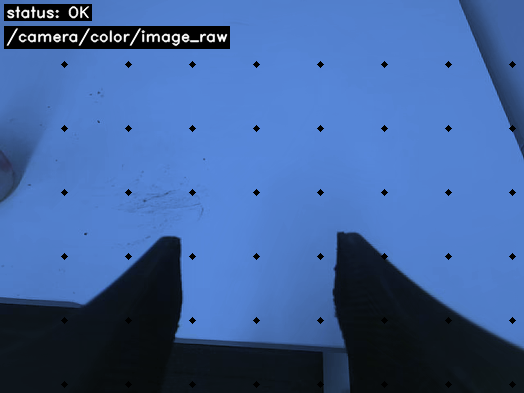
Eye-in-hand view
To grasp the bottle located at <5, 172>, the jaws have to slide left.
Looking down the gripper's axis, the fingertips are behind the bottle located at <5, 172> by 0.27 meters.
